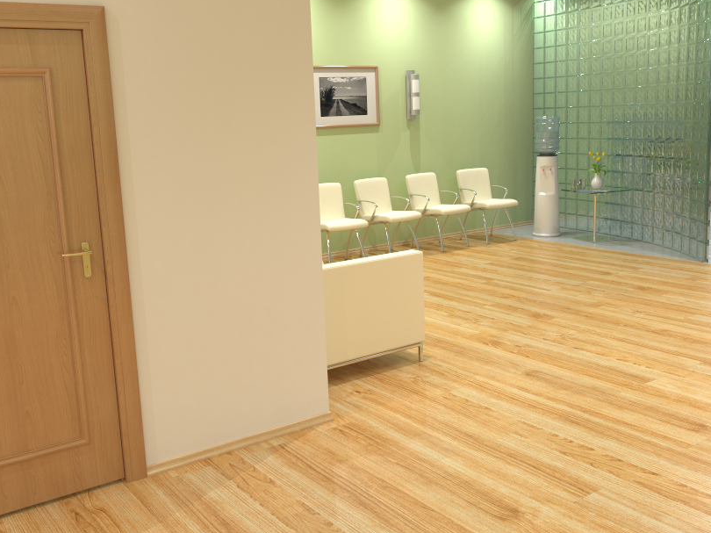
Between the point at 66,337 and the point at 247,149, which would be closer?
the point at 66,337

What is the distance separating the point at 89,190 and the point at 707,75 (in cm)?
651

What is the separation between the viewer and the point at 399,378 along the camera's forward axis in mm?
4860

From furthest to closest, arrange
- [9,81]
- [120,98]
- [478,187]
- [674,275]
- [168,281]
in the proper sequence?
[478,187]
[674,275]
[168,281]
[120,98]
[9,81]

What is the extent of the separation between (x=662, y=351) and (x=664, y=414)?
3.68 feet

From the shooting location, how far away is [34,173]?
319 cm

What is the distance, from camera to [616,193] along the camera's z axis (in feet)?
31.6

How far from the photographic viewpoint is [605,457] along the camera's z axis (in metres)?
3.68

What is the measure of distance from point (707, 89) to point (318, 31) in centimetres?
407

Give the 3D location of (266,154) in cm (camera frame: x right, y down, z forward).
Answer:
(-44, -55, 380)

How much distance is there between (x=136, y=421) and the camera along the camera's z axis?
3575 millimetres

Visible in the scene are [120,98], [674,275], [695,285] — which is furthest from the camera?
[674,275]

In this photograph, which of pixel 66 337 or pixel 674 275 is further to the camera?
pixel 674 275

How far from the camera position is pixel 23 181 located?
3.18 m

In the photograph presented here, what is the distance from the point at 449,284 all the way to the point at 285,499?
4260 mm

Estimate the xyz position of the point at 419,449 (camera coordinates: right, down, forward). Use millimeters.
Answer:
(313, 897, 3845)

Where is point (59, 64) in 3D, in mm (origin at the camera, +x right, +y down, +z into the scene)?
(-1225, -835, 3193)

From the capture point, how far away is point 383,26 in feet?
29.8

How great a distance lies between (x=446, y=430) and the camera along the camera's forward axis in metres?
4.05

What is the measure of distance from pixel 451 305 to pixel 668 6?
4.45 meters

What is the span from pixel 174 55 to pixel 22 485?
198 centimetres

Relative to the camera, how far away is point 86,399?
3.45 metres

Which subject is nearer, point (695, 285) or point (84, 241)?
point (84, 241)
